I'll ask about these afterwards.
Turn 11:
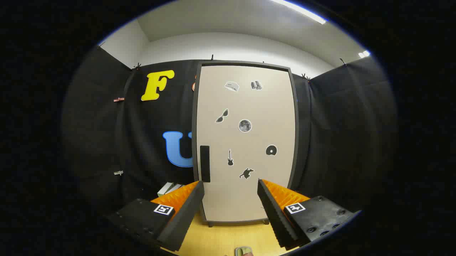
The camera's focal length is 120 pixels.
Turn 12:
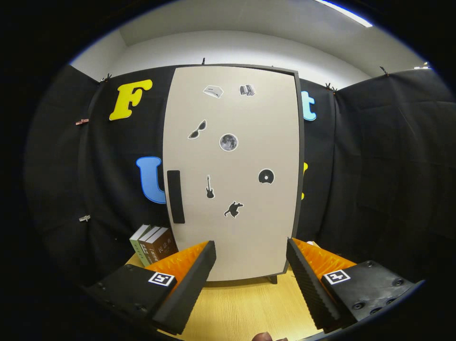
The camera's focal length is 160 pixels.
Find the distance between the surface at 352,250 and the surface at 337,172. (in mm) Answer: 757
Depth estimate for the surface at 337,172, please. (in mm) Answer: 1040
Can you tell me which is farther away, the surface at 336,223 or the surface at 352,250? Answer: surface at 336,223
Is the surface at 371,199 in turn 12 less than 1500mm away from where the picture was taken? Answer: Yes.
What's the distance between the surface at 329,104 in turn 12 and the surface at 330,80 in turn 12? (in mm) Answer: 379
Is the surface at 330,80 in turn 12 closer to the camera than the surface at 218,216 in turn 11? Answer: No.
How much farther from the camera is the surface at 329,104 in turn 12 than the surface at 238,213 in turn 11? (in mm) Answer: 657
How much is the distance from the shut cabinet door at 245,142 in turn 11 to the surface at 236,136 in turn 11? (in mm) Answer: 39
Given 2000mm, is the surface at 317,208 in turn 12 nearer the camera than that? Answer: Yes.
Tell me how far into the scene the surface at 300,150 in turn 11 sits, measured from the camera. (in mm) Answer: 1040
